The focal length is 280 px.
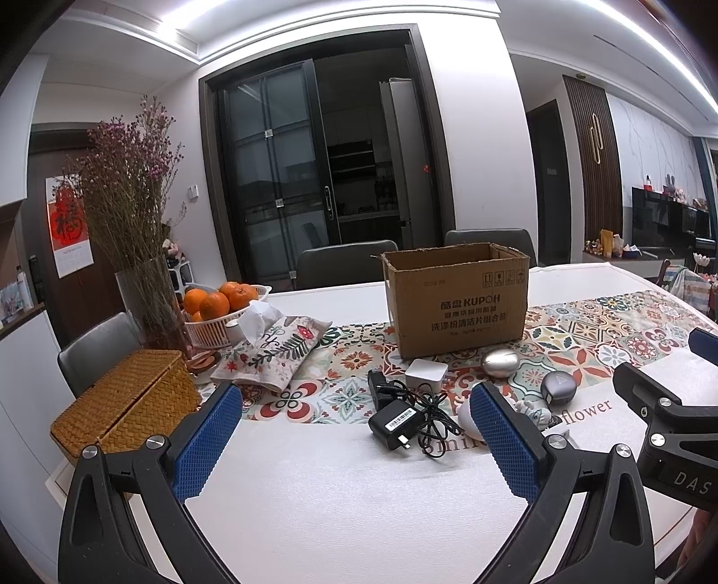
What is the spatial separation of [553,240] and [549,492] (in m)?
3.714

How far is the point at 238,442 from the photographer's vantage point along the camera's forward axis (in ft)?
1.010

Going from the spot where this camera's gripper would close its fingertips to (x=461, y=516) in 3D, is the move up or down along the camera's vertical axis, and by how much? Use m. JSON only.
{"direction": "down", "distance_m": 0.157}

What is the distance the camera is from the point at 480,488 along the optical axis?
20.5 centimetres

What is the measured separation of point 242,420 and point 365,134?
10.424ft

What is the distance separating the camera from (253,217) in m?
1.732

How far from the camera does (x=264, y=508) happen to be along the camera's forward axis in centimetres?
21.6

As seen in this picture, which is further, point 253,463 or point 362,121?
point 362,121

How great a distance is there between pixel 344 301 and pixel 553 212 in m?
3.292

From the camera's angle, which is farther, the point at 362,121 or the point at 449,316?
the point at 362,121

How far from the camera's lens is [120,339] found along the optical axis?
465 mm

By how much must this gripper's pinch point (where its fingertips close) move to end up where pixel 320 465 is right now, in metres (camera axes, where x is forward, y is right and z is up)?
(0.138, -0.039, -0.143)

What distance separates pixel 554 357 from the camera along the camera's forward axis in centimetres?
35.7

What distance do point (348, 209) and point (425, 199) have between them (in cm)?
157.5

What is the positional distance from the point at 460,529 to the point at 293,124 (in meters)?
1.945

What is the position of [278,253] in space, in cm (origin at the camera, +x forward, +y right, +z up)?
(182.3, -52.7, 35.6)

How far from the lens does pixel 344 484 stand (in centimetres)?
24.2

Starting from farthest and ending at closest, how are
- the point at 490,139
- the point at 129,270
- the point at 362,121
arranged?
the point at 362,121, the point at 490,139, the point at 129,270

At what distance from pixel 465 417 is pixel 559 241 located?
3429 mm

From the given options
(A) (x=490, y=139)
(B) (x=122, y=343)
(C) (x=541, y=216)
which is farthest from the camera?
(C) (x=541, y=216)

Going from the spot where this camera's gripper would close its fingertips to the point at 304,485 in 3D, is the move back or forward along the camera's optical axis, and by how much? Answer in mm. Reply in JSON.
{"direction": "forward", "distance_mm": 113}

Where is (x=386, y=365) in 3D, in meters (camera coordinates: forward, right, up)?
(0.436, 0.049, -0.096)

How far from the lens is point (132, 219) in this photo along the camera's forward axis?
35.7 centimetres

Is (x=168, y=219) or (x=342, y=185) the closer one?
(x=168, y=219)

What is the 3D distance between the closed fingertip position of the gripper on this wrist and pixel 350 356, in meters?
0.350

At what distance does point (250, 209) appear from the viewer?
170.9 cm

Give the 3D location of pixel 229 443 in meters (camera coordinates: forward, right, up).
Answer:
(0.307, -0.167, -0.183)
